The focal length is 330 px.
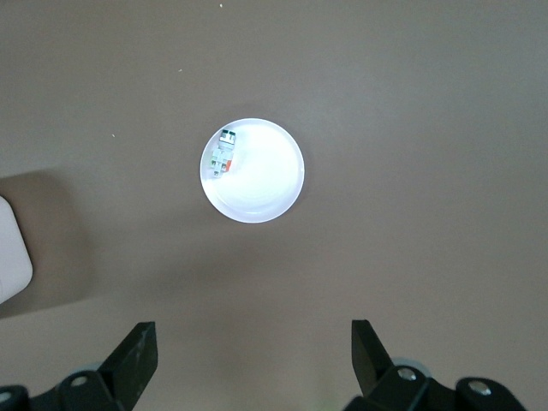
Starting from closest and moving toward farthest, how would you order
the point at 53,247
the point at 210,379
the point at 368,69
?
the point at 368,69 < the point at 53,247 < the point at 210,379

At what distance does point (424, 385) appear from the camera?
0.099 metres

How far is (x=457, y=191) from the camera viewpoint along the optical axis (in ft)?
1.994

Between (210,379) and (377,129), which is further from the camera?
(210,379)

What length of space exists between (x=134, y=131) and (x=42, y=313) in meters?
0.405

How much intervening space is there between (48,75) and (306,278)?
0.588 m

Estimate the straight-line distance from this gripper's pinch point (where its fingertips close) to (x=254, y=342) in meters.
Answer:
0.533

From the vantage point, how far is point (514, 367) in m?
0.664

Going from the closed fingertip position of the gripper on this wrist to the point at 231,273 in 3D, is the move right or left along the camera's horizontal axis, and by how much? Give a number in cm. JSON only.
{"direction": "left", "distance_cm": 7.4}

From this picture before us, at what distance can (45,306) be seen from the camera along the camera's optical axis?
64.0 cm

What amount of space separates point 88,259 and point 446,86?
0.729 m

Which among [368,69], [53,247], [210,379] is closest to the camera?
[368,69]

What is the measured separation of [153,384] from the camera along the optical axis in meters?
0.668

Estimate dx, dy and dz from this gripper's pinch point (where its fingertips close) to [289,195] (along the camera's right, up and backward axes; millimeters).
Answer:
(36, 80, -434)

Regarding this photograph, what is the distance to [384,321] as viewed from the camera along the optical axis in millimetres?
647

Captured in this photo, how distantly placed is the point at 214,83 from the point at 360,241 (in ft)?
1.273

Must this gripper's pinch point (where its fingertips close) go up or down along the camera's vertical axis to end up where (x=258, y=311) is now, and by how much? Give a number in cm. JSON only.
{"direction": "down", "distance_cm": 14.3}

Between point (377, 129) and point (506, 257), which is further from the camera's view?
point (506, 257)

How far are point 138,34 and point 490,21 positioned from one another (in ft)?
1.981

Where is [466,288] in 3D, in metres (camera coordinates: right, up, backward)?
(0.369, -0.158, -0.637)

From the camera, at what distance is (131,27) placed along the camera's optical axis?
56.2 centimetres

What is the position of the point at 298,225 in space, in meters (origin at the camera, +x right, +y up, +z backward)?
(0.042, -0.035, -0.617)

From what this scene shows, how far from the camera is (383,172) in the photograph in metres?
0.602

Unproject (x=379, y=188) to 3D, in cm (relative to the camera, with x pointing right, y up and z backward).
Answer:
(19.0, 3.3, -60.7)

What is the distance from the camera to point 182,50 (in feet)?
1.864

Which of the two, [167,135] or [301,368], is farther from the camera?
[301,368]

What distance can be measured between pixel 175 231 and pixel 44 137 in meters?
0.286
